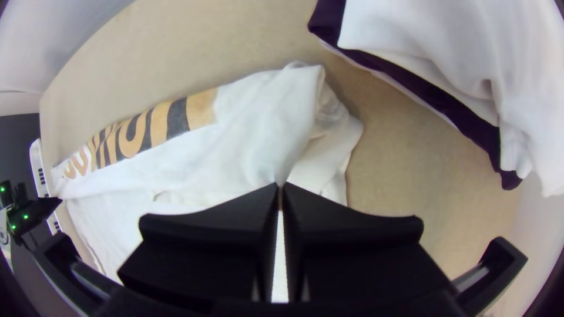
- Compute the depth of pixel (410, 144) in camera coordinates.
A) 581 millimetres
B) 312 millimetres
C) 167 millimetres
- C
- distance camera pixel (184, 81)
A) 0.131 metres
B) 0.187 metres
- B
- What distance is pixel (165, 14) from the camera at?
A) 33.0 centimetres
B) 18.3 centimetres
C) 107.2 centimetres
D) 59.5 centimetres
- B
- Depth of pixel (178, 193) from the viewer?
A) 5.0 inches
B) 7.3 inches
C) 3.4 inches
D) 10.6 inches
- B
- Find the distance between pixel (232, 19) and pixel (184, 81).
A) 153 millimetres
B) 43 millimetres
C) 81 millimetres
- C
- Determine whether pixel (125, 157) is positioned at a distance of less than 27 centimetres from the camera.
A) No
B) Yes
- B
